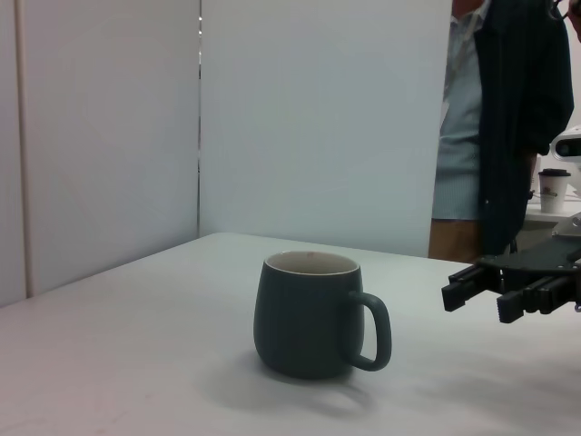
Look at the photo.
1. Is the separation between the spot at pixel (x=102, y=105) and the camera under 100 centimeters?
yes
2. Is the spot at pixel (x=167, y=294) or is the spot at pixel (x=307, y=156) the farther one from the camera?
the spot at pixel (x=307, y=156)
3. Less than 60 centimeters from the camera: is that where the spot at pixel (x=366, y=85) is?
no
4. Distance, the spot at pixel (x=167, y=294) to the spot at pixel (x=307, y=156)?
roughly 38 centimeters
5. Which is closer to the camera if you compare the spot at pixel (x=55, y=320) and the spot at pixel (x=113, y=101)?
the spot at pixel (x=55, y=320)
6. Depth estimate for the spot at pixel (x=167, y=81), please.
roughly 83 centimeters
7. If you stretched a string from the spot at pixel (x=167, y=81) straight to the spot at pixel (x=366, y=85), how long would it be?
roughly 30 centimeters
